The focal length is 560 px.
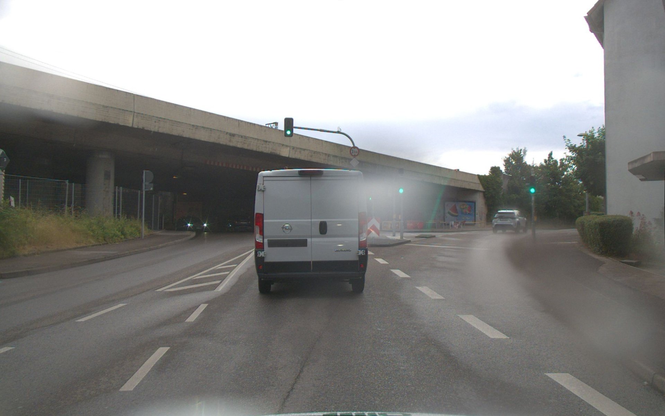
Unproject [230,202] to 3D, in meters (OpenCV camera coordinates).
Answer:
(-13.34, -0.20, 69.10)

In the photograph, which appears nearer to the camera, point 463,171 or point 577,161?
point 577,161

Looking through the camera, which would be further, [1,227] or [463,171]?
[463,171]

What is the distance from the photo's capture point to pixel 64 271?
47.8 feet

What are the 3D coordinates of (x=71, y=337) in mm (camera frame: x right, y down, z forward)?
(-3282, 1558, 6879)

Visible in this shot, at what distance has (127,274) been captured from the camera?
13797 millimetres

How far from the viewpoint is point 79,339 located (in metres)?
6.77

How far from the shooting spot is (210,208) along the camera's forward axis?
6916cm

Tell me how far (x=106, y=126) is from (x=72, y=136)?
1899 millimetres

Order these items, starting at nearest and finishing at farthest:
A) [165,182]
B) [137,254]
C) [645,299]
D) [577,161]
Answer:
[645,299] → [137,254] → [577,161] → [165,182]

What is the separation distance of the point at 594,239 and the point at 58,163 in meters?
36.1

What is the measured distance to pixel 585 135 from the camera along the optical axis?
100 feet

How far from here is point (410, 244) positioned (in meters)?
23.4

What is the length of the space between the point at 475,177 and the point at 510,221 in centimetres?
2942

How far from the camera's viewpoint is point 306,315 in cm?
828

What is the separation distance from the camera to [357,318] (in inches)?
314

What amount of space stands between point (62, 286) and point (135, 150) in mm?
23233

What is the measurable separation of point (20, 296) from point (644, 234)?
17158mm

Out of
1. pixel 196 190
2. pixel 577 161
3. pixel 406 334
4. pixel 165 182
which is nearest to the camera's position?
pixel 406 334

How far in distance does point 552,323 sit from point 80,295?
8.13 meters

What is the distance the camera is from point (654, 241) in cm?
1753

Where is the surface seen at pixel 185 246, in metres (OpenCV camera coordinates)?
(-6.59, 1.71, 24.12)

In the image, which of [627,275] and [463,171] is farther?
[463,171]
